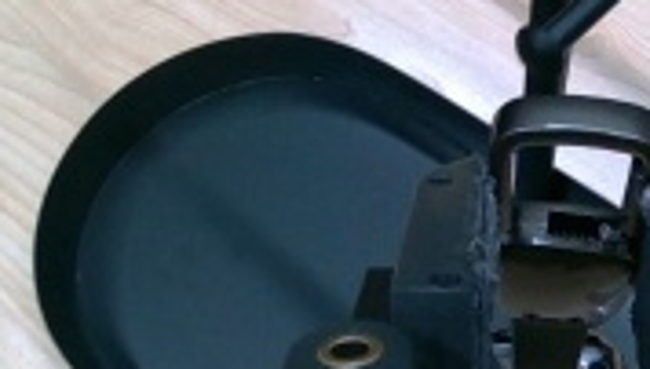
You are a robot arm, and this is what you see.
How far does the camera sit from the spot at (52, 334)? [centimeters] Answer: I'd estimate 28.6 centimeters.
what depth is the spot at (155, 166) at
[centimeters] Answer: That's 33.8 centimeters.
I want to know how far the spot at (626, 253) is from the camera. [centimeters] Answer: Its depth is about 9.5 centimeters.
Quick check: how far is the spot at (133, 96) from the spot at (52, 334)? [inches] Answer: ~3.7 inches
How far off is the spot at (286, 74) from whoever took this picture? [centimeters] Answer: The spot at (286, 74) sits about 33.9 centimeters away.
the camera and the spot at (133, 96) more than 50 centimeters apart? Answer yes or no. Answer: No
